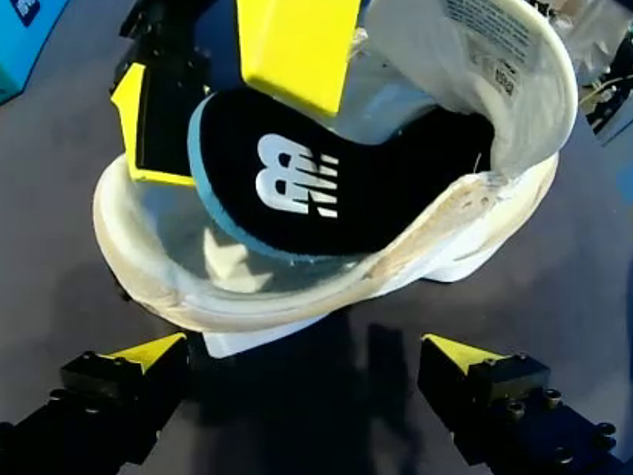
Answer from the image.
1. i need the depth for the shoe at x=492, y=189
I need it in cm.
approximately 10.0 centimeters
2. How far is the spot at pixel x=261, y=411 from where the picture was taken (cm)?
approximately 16.8 centimeters
3. Could you estimate how far the spot at pixel x=551, y=196 is from the camera (cm)?
approximately 22.7 centimeters
4. How far from the camera would you say the spot at pixel x=39, y=111 is (cm)?
approximately 21.8 centimeters
